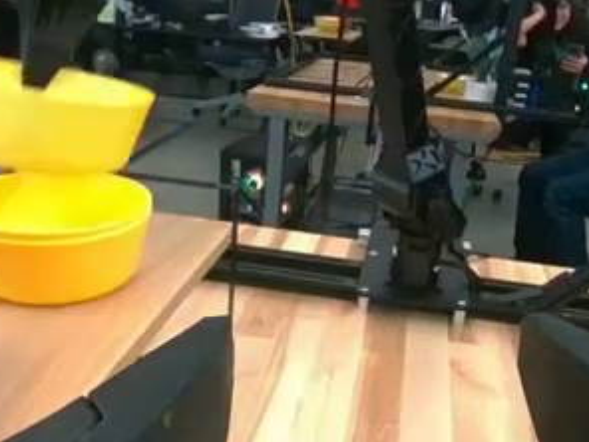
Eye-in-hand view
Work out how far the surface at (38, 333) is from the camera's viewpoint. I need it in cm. 35.8 centimeters.
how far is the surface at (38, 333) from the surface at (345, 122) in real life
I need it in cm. 166.1 centimeters.
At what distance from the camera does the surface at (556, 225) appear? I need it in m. 2.124 meters.
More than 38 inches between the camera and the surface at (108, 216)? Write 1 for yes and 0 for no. 0
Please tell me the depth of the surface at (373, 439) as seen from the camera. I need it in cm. 51.0 centimeters.
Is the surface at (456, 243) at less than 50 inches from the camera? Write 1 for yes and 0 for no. 1
